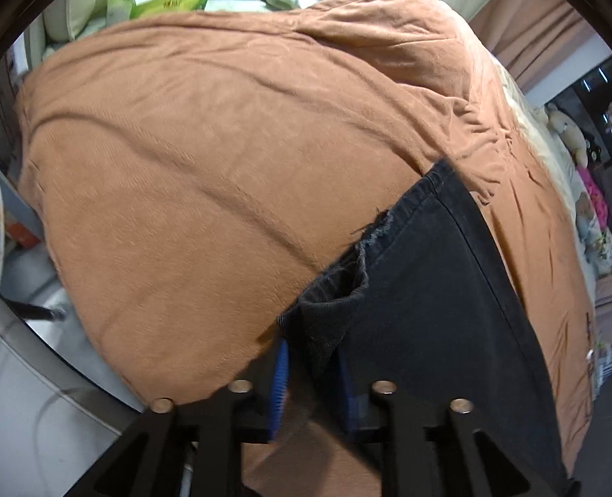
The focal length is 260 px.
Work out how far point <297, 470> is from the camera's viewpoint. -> approximately 10cm
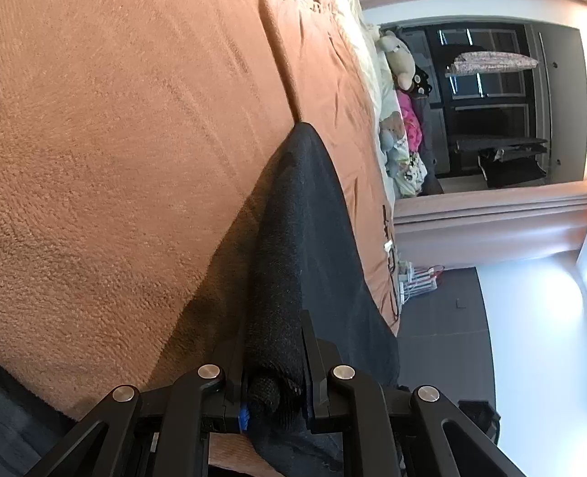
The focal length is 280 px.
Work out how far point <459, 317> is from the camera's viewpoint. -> approximately 176cm
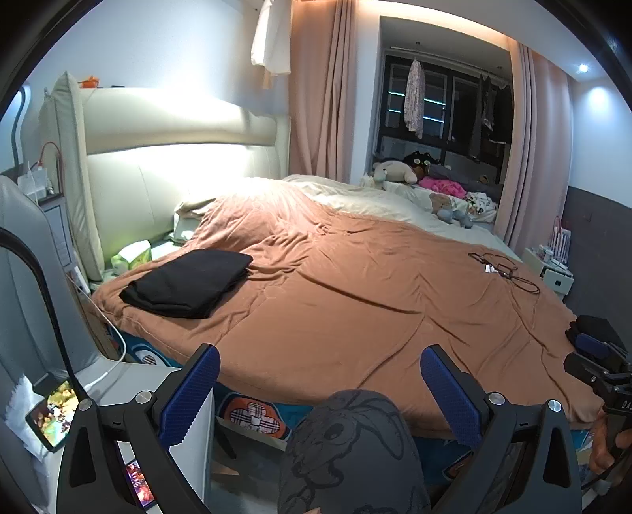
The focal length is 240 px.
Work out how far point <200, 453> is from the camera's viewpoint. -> approximately 22cm
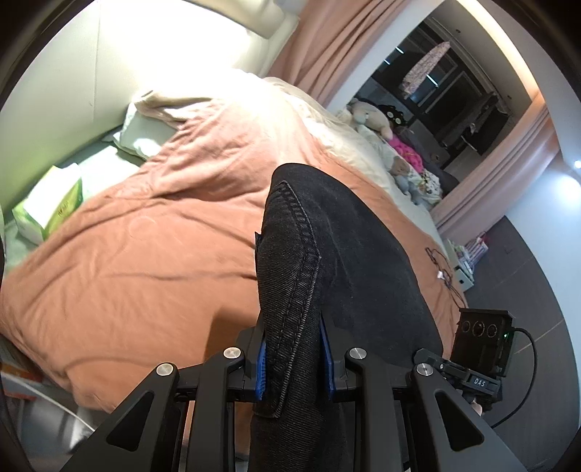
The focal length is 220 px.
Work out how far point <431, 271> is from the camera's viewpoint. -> approximately 86cm
